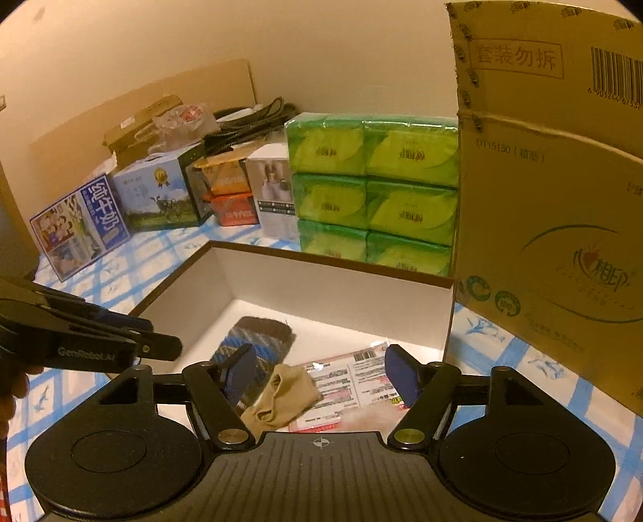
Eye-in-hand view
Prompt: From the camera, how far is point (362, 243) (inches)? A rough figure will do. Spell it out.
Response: eighteen inches

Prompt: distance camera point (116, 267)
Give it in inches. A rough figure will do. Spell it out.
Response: twenty-six inches

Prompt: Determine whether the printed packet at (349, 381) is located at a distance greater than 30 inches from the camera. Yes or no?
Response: no

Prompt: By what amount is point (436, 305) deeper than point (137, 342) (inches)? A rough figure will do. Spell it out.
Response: six inches

